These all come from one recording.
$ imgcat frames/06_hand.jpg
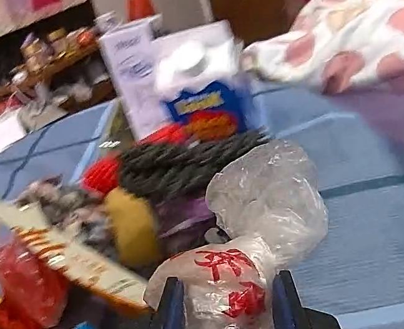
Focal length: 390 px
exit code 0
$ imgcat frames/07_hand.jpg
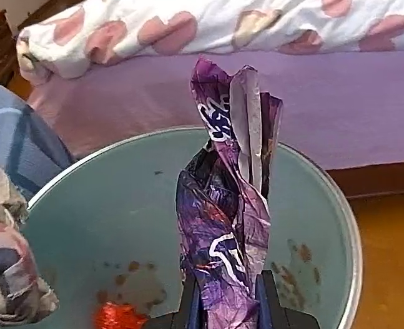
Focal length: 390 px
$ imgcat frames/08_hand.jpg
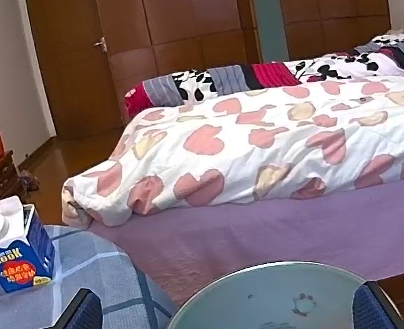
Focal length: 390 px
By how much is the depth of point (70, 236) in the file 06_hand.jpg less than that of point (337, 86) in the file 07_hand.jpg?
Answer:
49.0 cm
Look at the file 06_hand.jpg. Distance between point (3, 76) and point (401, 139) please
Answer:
161.8 cm
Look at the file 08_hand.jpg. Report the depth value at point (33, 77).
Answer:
388.7 cm
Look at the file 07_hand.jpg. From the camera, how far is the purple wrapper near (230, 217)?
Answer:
13.1 cm
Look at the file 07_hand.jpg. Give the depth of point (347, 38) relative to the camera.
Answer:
65.6 cm
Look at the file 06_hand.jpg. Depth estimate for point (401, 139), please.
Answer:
70.8 cm
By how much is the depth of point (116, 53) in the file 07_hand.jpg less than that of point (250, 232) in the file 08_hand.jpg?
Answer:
16.5 cm
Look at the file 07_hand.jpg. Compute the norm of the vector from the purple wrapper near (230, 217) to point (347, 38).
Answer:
63.7 cm
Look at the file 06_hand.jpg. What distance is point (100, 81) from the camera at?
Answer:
177.3 cm
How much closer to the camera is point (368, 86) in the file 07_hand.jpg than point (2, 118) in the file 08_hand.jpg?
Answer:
234.1 cm
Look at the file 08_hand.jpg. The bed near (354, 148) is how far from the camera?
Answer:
84.8 cm
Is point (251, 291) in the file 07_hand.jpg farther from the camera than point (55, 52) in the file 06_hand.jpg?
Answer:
no
